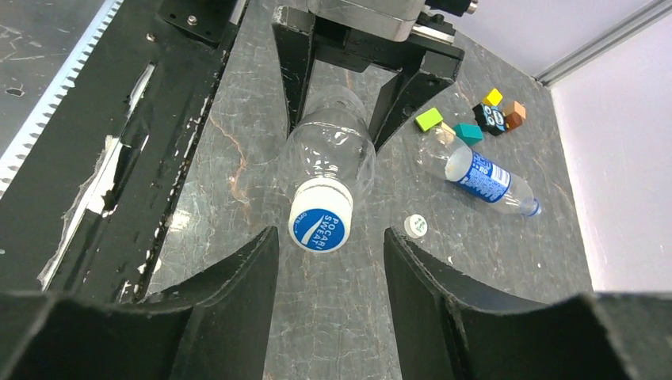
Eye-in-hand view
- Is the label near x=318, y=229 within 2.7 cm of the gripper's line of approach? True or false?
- True
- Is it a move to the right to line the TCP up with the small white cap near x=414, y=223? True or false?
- True
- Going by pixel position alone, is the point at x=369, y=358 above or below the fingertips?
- The point at x=369, y=358 appears below the fingertips in the picture.
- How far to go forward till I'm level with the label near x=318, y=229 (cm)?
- The label near x=318, y=229: 0.7 cm.
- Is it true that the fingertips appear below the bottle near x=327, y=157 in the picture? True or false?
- True.
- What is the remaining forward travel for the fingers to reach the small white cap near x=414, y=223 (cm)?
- I'd say 16.7 cm.
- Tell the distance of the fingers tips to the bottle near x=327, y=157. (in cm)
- My estimate: 5.7 cm.
